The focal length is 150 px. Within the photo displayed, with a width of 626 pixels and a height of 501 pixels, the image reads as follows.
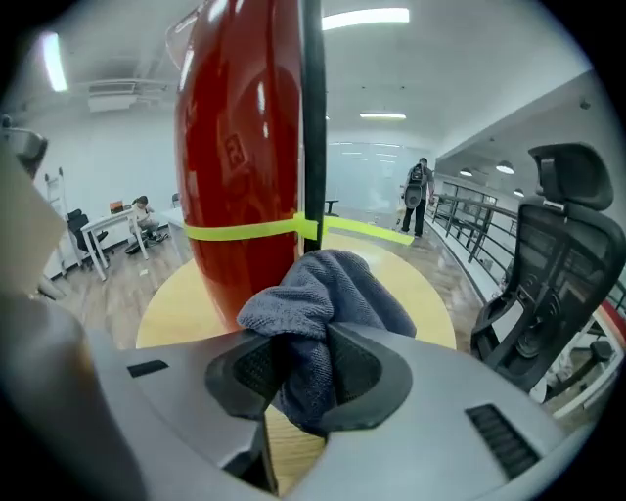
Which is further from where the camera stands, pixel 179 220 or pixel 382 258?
pixel 179 220

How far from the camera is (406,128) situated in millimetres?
3466

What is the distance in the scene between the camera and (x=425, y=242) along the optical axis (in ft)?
8.296

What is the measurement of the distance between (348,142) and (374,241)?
14.093 feet

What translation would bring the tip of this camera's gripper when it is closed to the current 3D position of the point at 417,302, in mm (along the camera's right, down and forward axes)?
(208, 48, 127)

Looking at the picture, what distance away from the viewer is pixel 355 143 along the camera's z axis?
4466 millimetres

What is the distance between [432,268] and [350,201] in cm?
414.0

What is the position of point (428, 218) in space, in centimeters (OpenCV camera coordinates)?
(384.6, -98.7, 400.3)

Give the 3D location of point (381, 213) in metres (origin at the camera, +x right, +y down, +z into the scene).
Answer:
(2.445, -1.206, 4.694)

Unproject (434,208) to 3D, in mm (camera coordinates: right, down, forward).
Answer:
(4029, -1302, 3879)

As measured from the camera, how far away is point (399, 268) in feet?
1.112

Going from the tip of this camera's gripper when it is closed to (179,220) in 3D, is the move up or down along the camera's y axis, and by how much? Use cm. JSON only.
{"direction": "up", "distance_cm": 17.7}

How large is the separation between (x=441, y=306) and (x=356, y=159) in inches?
224.84

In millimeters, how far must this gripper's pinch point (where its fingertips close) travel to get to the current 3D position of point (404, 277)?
300

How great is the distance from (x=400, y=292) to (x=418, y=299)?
0.124 ft

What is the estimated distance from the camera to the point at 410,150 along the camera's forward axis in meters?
3.693

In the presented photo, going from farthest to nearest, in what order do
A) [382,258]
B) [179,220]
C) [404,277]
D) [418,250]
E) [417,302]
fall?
[418,250] > [179,220] > [382,258] > [404,277] > [417,302]

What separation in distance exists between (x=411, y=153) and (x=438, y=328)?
566.4 centimetres

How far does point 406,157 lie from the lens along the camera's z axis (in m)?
3.835

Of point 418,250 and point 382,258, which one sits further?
point 418,250

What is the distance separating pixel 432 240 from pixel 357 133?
4.331m

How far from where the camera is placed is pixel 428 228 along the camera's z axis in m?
3.524

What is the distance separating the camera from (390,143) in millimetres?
3921

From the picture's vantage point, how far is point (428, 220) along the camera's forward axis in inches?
152.91

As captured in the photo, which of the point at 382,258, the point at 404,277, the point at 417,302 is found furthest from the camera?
the point at 382,258
